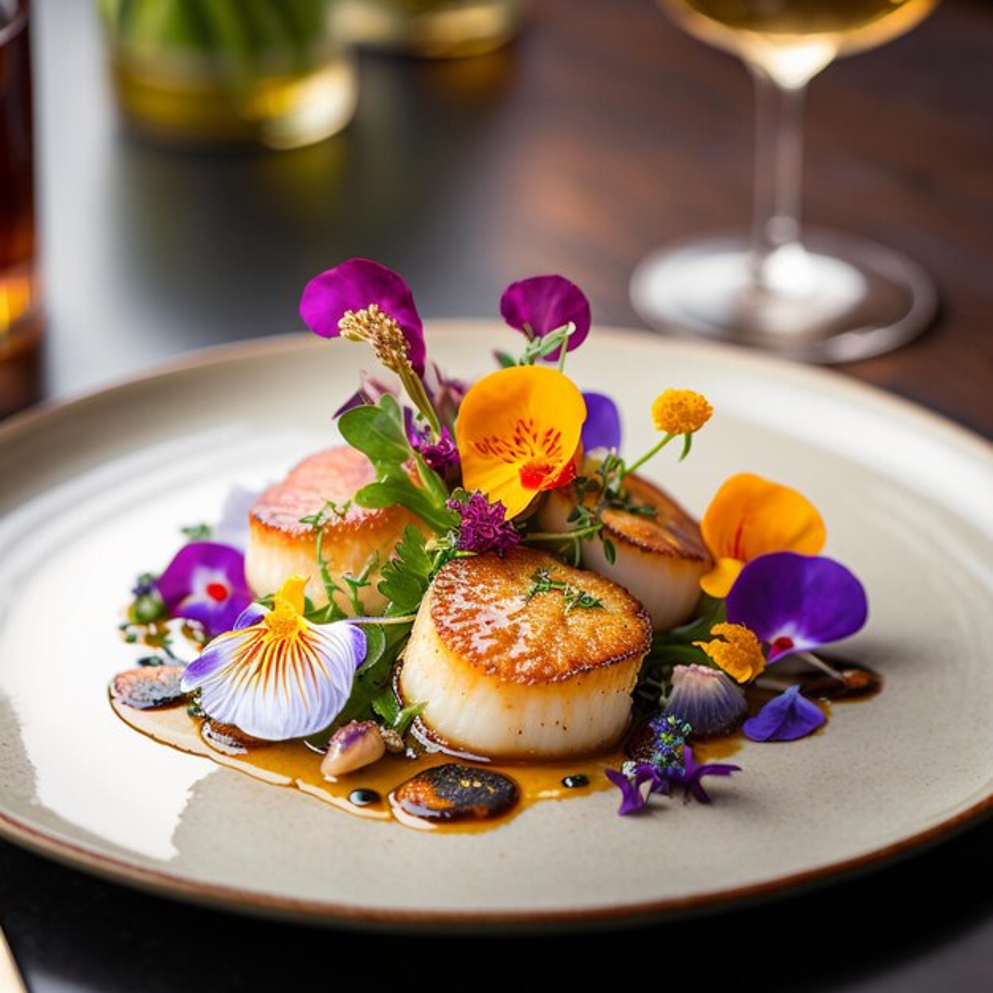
What does the seared scallop at <525, 657> measure across in cm? Number only. -> 4
Length of the glass base at <790, 297> (longest side) in cm? Number only. -> 8
Tell me how long the dark garnish piece at <456, 793> is, end to end. Measure in cm. Number only. -> 2
